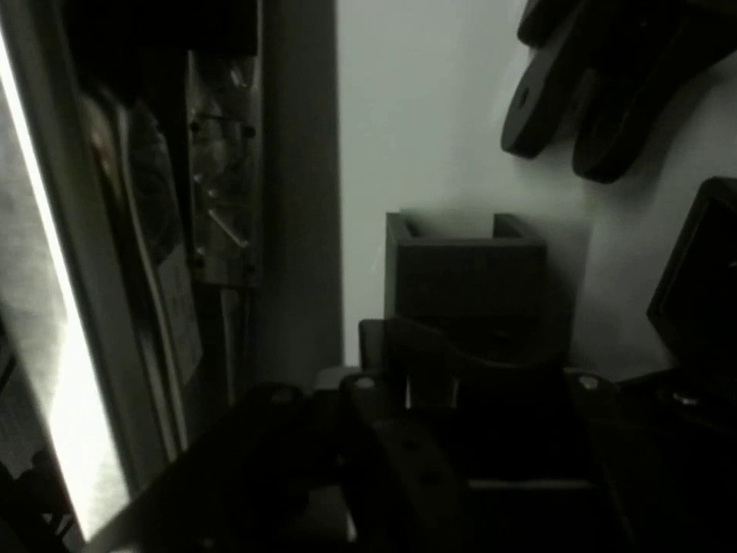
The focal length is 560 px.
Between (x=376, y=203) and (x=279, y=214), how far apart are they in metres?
0.029

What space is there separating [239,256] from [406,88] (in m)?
0.065

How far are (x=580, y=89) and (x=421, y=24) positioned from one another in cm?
4.3

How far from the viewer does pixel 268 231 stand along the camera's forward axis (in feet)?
0.557

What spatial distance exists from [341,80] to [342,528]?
171mm

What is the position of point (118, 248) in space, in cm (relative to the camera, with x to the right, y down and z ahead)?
(-5.1, -0.6, 11.4)

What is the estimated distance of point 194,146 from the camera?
0.147 m

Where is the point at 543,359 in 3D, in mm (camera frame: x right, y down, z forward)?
(39, 19, 129)

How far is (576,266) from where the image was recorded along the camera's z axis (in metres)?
0.170

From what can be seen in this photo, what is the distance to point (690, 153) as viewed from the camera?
15.2cm

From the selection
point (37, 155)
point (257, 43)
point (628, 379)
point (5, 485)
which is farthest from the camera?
point (5, 485)

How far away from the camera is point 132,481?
4.79 inches

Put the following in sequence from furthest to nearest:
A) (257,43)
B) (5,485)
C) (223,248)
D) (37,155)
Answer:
(5,485) → (223,248) → (257,43) → (37,155)

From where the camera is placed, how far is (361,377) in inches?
5.04

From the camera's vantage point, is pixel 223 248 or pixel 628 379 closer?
pixel 223 248

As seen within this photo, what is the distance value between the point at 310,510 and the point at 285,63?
0.166 m

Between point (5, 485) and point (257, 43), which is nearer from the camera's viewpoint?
point (257, 43)

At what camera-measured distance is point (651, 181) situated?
0.156 meters

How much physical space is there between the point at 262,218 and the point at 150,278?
0.047m

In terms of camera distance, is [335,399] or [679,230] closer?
[335,399]

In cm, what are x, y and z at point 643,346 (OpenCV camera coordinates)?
(8.6, 2.2, 18.2)

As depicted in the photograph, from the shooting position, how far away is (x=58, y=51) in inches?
3.71

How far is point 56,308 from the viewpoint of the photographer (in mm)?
101
